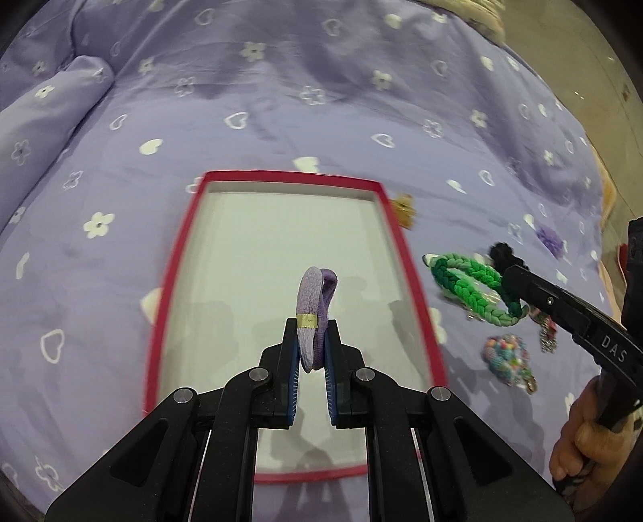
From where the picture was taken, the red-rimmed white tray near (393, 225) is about 0.252 m away.
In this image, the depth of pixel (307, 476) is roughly 0.117 m.
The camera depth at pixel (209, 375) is 0.160 m.
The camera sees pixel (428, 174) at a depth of 0.344 m.
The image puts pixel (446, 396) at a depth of 0.063 m.
